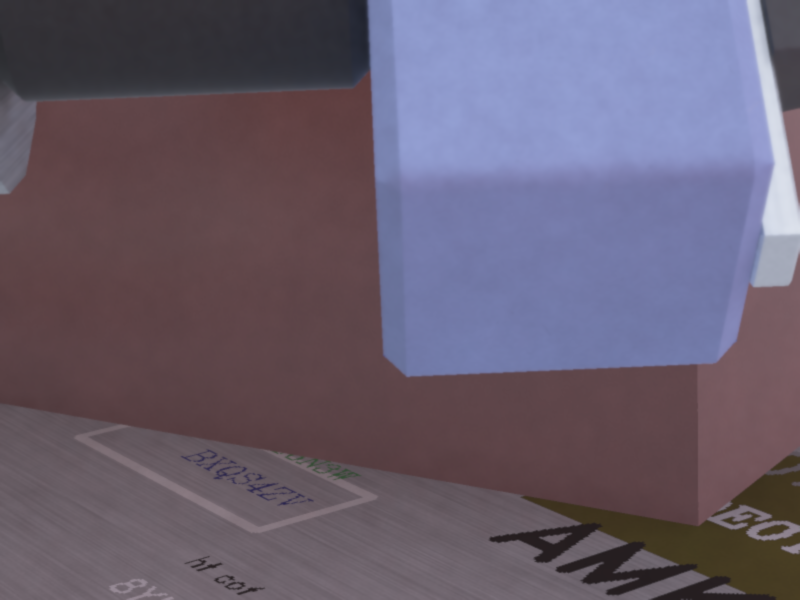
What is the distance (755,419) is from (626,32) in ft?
0.919

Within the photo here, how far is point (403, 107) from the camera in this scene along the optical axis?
0.914ft

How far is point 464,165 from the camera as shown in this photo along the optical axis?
0.273 m

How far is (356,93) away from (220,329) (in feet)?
0.284

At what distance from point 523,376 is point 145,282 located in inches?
4.93

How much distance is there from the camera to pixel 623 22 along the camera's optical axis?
0.286 metres

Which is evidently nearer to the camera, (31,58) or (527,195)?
(527,195)

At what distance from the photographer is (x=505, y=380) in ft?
1.789

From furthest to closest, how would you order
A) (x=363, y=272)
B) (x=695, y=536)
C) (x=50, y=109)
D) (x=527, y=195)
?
1. (x=50, y=109)
2. (x=363, y=272)
3. (x=695, y=536)
4. (x=527, y=195)

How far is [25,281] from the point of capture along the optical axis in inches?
24.79

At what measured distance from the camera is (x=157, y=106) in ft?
1.921

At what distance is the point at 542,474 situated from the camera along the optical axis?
546mm

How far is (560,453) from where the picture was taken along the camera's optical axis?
541 mm

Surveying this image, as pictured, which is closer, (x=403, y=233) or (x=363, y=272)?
(x=403, y=233)

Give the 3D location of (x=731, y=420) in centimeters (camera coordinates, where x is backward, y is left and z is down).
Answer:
(-53.6, -8.5, 3.1)

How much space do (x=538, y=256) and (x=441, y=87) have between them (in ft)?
0.089

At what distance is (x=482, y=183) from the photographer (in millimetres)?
273

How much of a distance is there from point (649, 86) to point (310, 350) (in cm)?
30.6

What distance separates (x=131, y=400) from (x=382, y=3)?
34.4 centimetres

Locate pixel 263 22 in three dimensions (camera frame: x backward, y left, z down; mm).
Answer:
(-311, 20, -41)

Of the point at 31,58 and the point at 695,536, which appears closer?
the point at 31,58

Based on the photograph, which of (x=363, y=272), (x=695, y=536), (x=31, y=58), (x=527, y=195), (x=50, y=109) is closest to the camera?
(x=527, y=195)

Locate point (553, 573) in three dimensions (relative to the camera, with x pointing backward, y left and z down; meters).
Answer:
(-0.499, -0.037, 0.065)
